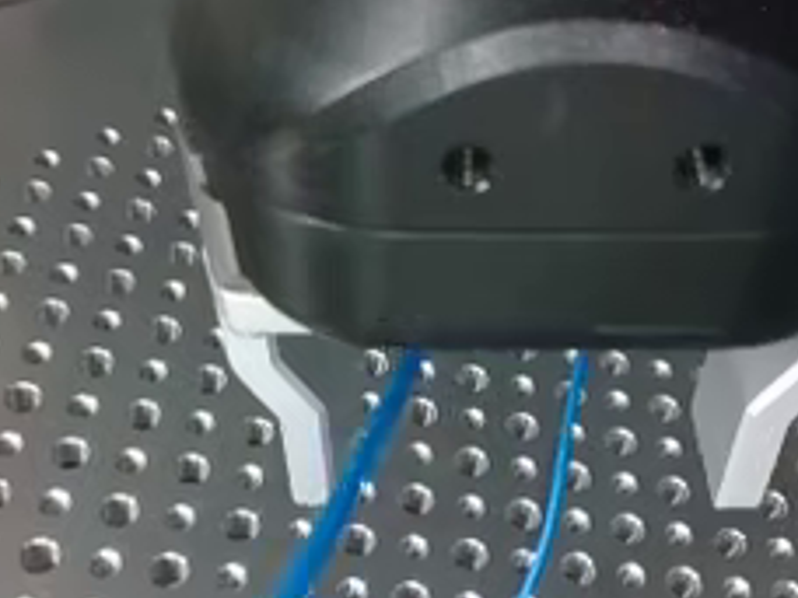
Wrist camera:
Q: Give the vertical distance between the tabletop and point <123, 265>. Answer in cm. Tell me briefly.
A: Its height is 0.0cm.
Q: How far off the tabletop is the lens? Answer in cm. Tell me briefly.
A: The camera is at 22.7cm.
